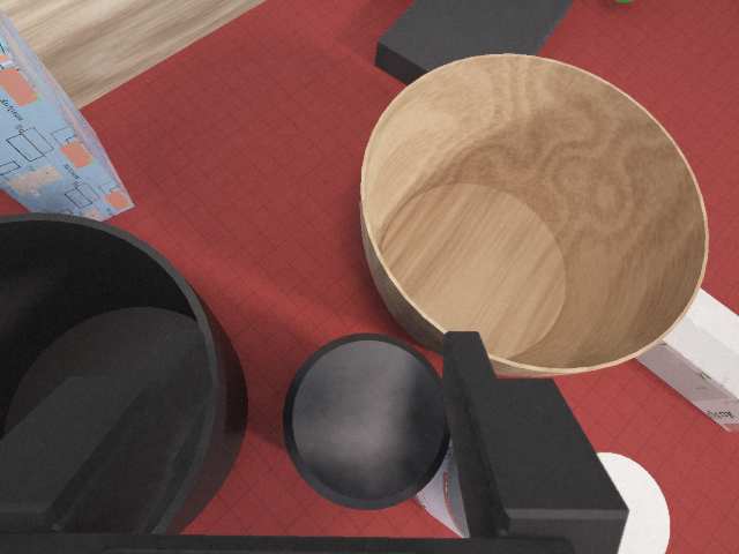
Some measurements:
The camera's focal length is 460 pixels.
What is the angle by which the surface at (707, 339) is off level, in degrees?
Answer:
0°.
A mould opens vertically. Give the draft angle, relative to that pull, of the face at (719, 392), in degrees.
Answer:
1°.
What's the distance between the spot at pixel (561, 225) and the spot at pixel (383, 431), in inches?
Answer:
9 inches.
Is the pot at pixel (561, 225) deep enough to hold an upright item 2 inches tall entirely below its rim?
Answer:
Yes.
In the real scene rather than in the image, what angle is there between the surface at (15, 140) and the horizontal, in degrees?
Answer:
90°.
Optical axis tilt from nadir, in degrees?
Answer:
20°.
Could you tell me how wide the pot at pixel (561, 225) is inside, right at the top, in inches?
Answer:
7 inches.
